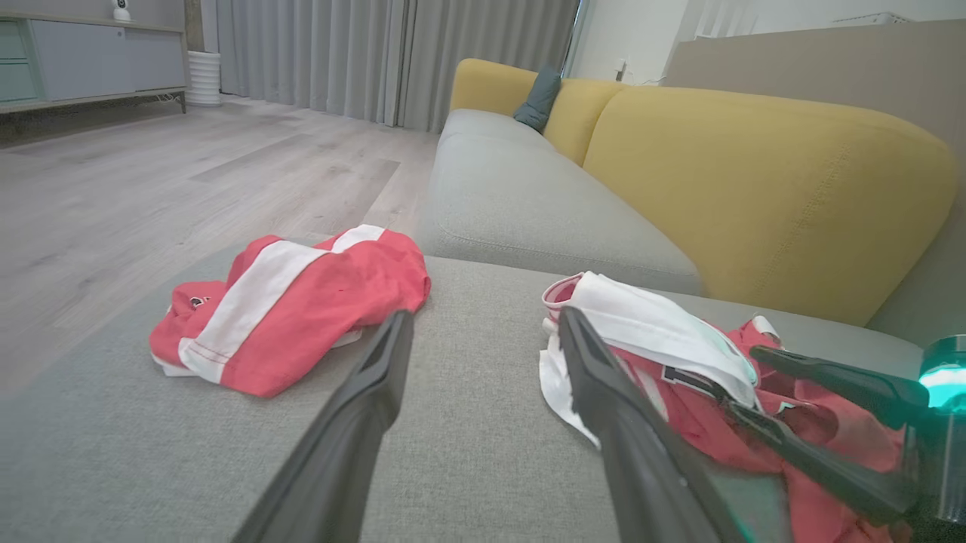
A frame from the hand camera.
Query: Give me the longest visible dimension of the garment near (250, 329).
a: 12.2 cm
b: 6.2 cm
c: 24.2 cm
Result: c: 24.2 cm
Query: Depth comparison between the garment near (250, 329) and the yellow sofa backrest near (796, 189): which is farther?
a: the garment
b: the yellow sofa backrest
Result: b: the yellow sofa backrest
